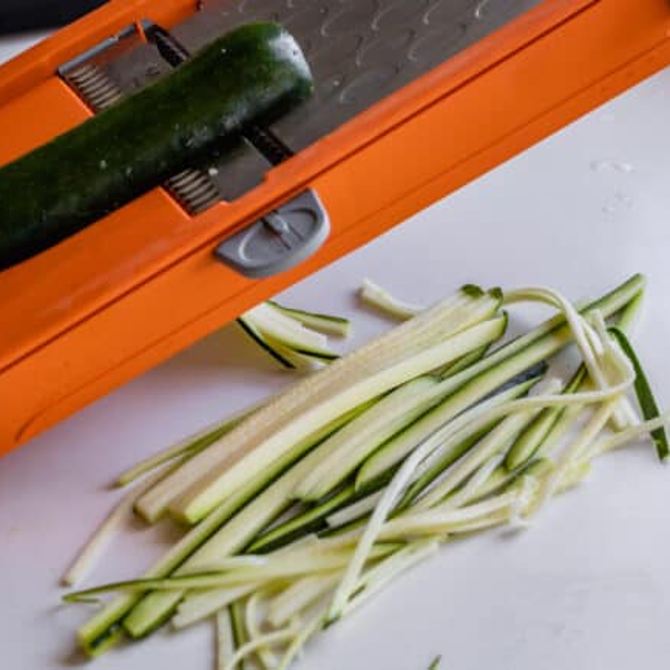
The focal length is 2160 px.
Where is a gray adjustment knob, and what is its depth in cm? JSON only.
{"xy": [278, 238], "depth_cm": 73.3}
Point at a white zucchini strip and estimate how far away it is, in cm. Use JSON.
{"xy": [317, 392], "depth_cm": 76.0}
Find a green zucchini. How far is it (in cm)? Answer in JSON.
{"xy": [108, 159], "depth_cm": 75.3}
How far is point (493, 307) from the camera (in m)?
0.790
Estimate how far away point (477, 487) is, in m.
0.729
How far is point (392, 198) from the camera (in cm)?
75.2
